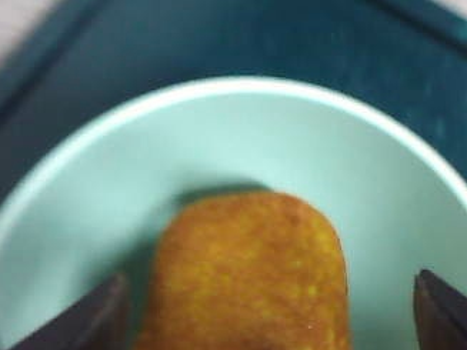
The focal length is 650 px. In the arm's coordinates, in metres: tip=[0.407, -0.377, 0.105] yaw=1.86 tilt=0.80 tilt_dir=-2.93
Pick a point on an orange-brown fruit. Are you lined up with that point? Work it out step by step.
Orange-brown fruit: pixel (243, 330)
Spot straight below the gripper: (269, 317)
Error right in the picture ≈ -0.006 m
Error up in the picture ≈ -0.002 m
Picture right, in the arm's axes = (cos(yaw), sin(yaw)) = (cos(1.86), sin(1.86)) = (-0.285, 0.958)
Picture up, in the arm's axes = (-sin(yaw), cos(yaw)) = (-0.958, -0.285)
Move = error right · picture right + error up · picture up = -0.006 · (-0.285, 0.958) + (-0.002) · (-0.958, -0.285) = (0.004, -0.005) m
Goal = tip + move = (0.407, -0.377) + (0.004, -0.005) = (0.411, -0.382) m
Length of the move = √(0.004² + (-0.005)²) = 0.006 m
Lined up (within 0.02 m)? 0.006 < 0.02, so yes
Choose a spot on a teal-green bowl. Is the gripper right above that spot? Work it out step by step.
Teal-green bowl: pixel (90, 209)
Spot straight below the gripper: (269, 317)
Error right in the picture ≈ -0.046 m
Error up in the picture ≈ 0.029 m
Picture right, in the arm's axes = (cos(yaw), sin(yaw)) = (cos(1.86), sin(1.86)) = (-0.285, 0.958)
Picture up, in the arm's axes = (-sin(yaw), cos(yaw)) = (-0.958, -0.285)
Move = error right · picture right + error up · picture up = -0.046 · (-0.285, 0.958) + 0.029 · (-0.958, -0.285) = (-0.015, -0.052) m
Goal = tip + move = (0.407, -0.377) + (-0.015, -0.052) = (0.392, -0.429) m
Length of the move = √((-0.015)² + (-0.052)²) = 0.054 m
Lined up (within 0.02 m)? 0.054 ≥ 0.02, so no
